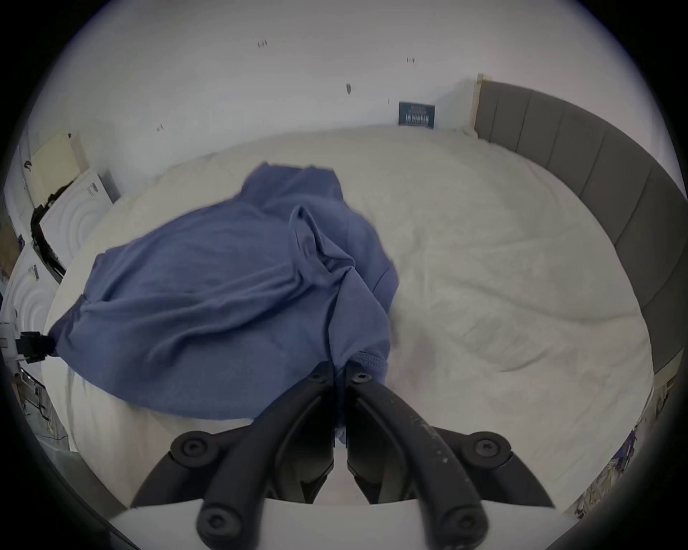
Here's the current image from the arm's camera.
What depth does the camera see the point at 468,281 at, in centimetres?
17.8
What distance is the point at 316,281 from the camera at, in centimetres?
16.8
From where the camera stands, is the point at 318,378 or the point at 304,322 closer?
point at 318,378
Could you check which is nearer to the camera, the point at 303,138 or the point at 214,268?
point at 214,268
